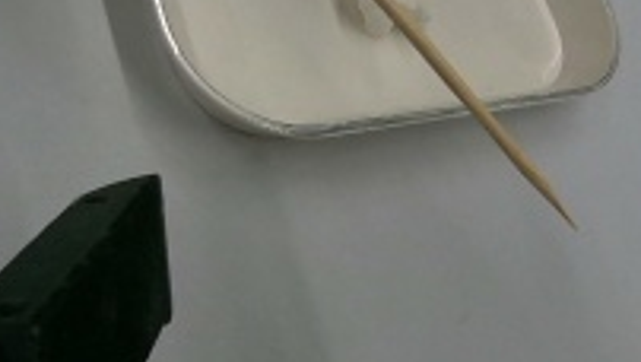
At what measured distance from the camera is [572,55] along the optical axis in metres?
0.221

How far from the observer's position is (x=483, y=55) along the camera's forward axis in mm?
208

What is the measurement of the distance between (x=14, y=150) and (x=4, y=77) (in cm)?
1.6

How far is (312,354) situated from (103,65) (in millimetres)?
80

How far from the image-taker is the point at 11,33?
5.89 inches

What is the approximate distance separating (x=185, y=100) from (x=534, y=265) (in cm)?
10.6

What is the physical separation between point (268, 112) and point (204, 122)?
0.016m

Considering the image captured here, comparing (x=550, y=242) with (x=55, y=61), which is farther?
(x=550, y=242)

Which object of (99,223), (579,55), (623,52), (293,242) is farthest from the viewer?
(623,52)

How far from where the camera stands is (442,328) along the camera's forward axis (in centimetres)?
17.3

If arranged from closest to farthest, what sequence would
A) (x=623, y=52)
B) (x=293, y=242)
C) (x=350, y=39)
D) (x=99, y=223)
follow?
(x=99, y=223)
(x=293, y=242)
(x=350, y=39)
(x=623, y=52)

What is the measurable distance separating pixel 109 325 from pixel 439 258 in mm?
117

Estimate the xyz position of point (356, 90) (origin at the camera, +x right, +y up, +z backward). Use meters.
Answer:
(0.010, 0.024, -0.182)

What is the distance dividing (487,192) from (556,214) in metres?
0.027

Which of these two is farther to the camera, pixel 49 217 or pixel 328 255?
pixel 328 255

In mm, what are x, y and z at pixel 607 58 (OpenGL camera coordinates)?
(90, 38, -211)

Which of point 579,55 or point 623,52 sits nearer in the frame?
point 579,55

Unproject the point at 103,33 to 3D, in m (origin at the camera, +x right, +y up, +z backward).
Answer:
(-0.049, 0.034, -0.159)

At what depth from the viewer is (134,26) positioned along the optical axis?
0.163 m

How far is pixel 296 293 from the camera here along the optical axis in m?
0.158

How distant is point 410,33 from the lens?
0.187 m

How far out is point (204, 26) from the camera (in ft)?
0.554

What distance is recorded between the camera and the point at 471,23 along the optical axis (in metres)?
0.211
